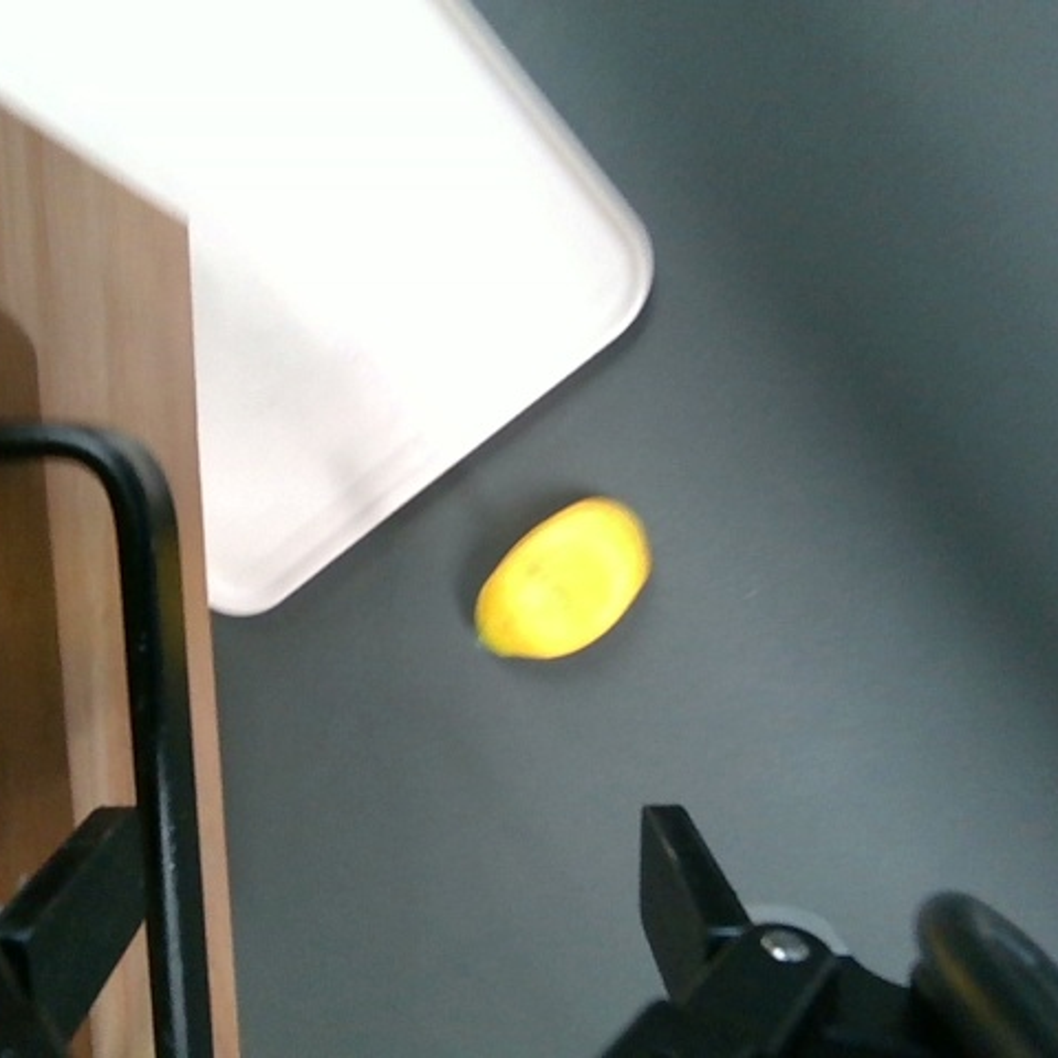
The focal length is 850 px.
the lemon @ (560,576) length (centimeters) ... 8.8
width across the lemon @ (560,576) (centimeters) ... 5.4
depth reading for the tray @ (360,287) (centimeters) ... 40.3
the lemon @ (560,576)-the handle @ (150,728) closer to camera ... handle
